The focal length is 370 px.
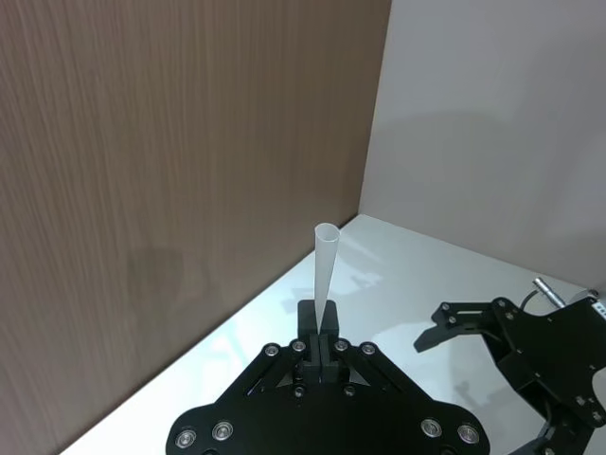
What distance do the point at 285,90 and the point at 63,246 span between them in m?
0.307

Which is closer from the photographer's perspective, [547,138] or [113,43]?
[113,43]

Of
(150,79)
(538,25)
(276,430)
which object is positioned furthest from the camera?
(538,25)

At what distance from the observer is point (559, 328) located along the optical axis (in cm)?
25.3

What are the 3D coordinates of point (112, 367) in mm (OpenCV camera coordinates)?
(-196, 142, 380)

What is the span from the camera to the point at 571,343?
24.6cm

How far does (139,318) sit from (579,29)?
0.672 metres

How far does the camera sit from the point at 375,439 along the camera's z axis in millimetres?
120

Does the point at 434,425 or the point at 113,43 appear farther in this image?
the point at 113,43

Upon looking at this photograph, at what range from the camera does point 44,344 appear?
1.004ft

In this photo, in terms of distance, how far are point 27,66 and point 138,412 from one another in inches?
13.24

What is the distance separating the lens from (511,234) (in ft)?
2.270

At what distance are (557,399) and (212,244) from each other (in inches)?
14.14

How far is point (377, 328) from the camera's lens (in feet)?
1.762

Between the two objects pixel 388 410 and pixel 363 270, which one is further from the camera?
pixel 363 270

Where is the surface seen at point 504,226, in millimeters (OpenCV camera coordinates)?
(377, -6, 692)

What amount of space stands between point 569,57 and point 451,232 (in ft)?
1.143

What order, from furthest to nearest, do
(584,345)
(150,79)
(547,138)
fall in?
(547,138) → (150,79) → (584,345)

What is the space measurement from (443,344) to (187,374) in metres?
0.344

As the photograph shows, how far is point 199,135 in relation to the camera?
1.221ft

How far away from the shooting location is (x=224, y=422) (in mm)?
125

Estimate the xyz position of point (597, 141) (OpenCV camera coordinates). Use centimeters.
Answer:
(44.6, -13.2, 55.6)

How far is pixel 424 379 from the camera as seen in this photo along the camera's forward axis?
46.4cm
